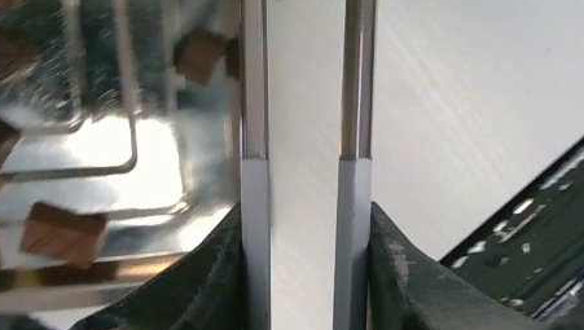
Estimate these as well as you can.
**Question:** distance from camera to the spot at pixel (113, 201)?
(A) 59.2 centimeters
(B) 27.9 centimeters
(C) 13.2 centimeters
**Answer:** B

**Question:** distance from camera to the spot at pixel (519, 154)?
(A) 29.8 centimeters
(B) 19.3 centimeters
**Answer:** A

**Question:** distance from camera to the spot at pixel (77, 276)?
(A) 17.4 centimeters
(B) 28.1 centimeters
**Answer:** B

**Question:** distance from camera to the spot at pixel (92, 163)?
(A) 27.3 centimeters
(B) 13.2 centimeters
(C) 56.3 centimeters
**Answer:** A

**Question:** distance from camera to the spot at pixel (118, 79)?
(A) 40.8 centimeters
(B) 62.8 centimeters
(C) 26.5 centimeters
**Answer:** C

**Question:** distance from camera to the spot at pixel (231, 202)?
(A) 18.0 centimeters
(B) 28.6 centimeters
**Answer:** B

